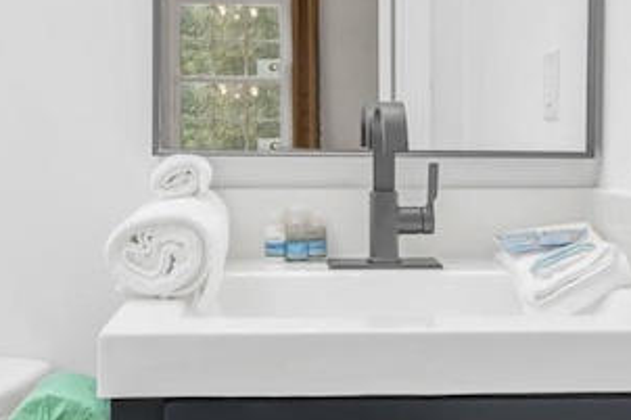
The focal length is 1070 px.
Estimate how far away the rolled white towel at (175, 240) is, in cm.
123.8
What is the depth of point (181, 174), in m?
1.484
